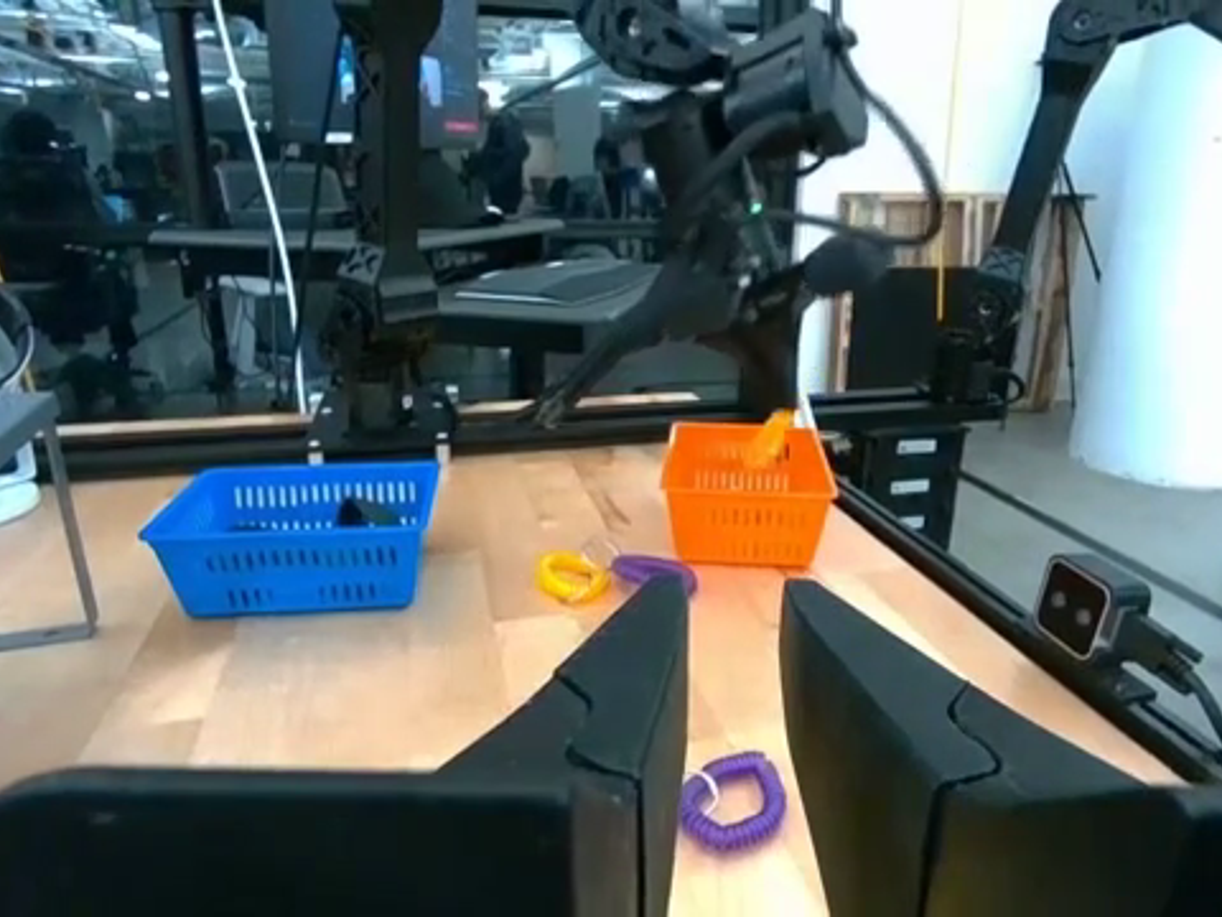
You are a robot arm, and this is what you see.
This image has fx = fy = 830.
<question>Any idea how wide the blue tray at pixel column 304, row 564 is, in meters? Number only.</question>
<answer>0.142</answer>
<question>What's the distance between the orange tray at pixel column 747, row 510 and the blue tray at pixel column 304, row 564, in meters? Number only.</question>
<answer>0.264</answer>
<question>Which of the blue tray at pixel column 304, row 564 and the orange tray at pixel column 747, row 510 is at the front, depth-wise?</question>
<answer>blue tray</answer>
